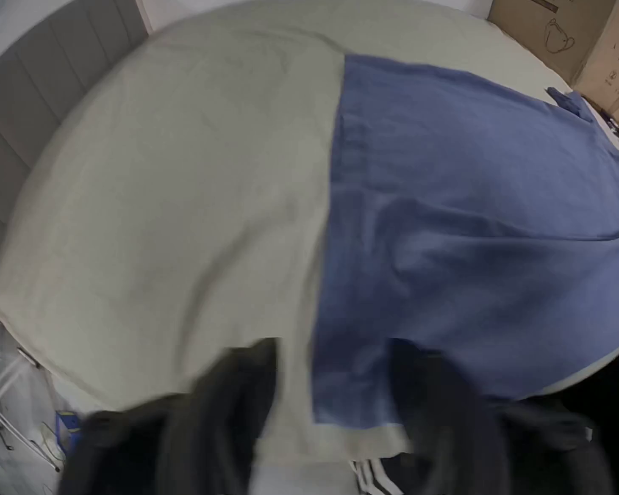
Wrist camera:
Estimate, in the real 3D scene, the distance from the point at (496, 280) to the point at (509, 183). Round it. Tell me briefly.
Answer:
Best guess: 10 centimetres.
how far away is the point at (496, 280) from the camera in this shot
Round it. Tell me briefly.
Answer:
It's 14 centimetres away.
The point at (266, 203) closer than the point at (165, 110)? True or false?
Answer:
True
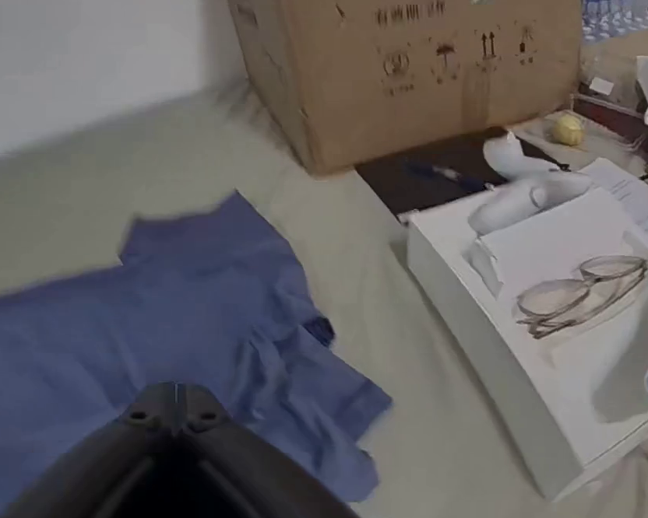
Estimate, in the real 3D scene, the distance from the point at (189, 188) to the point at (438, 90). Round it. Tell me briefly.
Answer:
Best guess: 41 centimetres.
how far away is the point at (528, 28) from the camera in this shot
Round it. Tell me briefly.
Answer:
It's 60 centimetres away.
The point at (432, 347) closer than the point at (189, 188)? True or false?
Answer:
True
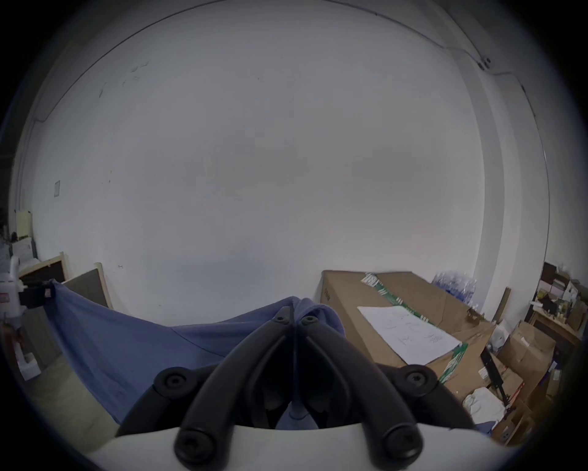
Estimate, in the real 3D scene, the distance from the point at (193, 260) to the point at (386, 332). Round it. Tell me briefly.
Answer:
Best guess: 85 centimetres.
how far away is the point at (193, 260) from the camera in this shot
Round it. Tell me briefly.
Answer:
It's 77 centimetres away.
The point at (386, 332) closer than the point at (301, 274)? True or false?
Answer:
True
